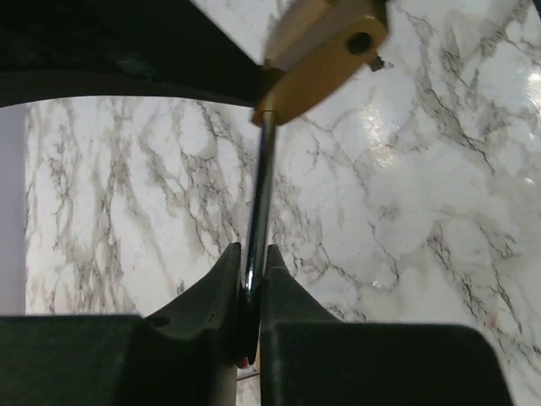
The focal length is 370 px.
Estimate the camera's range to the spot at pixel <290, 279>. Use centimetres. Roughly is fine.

11 centimetres

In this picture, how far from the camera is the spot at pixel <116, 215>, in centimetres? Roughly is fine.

48 centimetres

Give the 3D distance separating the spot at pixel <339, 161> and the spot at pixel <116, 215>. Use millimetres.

308 millimetres

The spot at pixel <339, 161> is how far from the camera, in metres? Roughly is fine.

0.33 metres

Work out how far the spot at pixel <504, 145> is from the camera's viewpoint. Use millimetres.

270 millimetres

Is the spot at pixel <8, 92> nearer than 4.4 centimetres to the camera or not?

no

